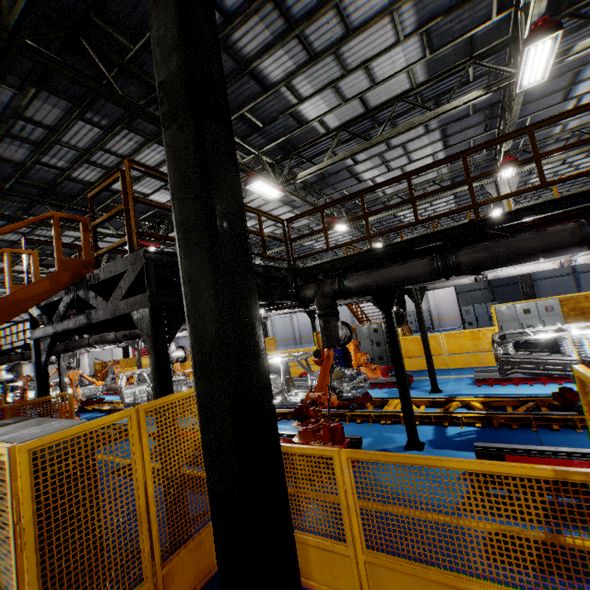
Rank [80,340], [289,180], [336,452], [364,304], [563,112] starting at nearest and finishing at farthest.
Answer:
1. [336,452]
2. [563,112]
3. [289,180]
4. [80,340]
5. [364,304]

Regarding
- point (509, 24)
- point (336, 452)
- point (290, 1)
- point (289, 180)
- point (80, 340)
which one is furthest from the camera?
point (80, 340)

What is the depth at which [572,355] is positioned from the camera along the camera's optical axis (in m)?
5.58

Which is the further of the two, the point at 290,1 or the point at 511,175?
the point at 511,175

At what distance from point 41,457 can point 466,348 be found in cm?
1317

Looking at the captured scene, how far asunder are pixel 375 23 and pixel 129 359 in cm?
2903

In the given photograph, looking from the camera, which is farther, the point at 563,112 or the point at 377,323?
the point at 377,323

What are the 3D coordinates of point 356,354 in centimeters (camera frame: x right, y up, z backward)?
(228, -222, -1099)

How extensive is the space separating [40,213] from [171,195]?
14321mm

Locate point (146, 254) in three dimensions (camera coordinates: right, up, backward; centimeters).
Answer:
(-201, 54, -399)

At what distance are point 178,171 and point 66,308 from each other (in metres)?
4.34

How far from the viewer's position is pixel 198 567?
11.6 feet

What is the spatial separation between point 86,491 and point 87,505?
12 cm

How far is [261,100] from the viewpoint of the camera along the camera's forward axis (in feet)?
26.8

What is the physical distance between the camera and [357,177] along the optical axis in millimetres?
13930

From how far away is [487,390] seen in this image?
8773mm

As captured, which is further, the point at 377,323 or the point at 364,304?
the point at 364,304

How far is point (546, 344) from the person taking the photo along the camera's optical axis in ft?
23.3

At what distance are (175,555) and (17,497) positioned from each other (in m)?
1.84

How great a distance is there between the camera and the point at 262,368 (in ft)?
7.51

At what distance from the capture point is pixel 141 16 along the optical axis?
224 inches

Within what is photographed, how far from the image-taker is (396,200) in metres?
17.8

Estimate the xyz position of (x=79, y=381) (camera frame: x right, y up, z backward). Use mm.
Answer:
(-14058, -5629, -19266)
